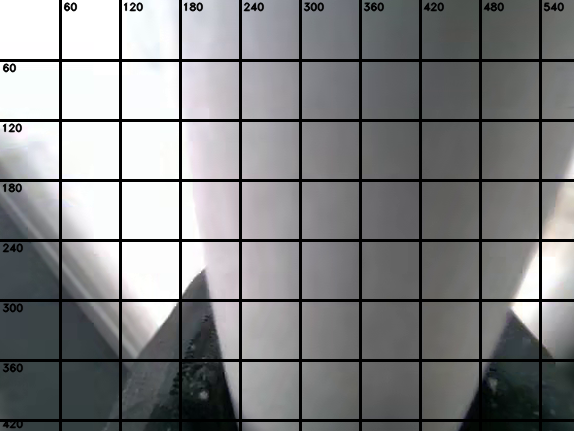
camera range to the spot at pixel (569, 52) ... 4.3 cm.
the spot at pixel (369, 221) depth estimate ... 5.2 cm.
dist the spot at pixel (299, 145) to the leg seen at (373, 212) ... 1.2 cm.
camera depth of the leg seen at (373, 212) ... 5.1 cm.
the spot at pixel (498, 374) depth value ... 6.1 cm.
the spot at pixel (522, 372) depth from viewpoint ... 6.1 cm.
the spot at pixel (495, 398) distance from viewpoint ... 6.0 cm.
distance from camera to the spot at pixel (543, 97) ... 4.5 cm.
